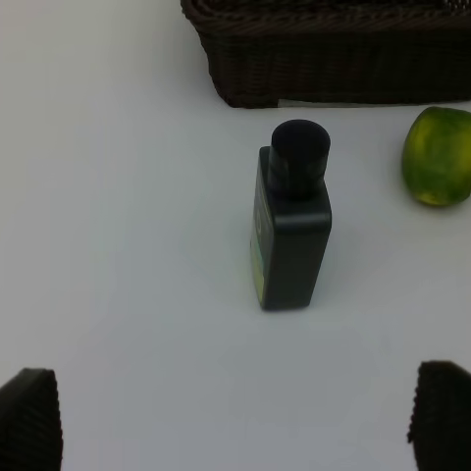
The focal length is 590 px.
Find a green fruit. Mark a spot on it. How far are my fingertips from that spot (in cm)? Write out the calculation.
Where the fingertips would meet: at (236, 383), depth ≈ 12.4 cm
Green fruit: at (446, 144), depth ≈ 43.5 cm
Ahead = object depth - fingertip depth = 43.5 - 12.4 = 31.1 cm
Right of the fingertips ≈ 16.1 cm
Down from the fingertips ≈ -9.8 cm
Straight-line distance = sqrt(ahead^2 + right^2 + down^2) = sqrt(31.1^2 + 16.1^2 + (-9.8)^2) = 36.4 cm
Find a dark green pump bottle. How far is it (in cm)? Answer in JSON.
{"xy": [291, 205], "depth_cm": 33.6}
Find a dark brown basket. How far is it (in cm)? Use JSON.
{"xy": [318, 51], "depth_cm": 47.1}
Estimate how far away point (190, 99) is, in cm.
54.1
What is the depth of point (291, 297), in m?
0.397
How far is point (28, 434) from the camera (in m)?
0.105
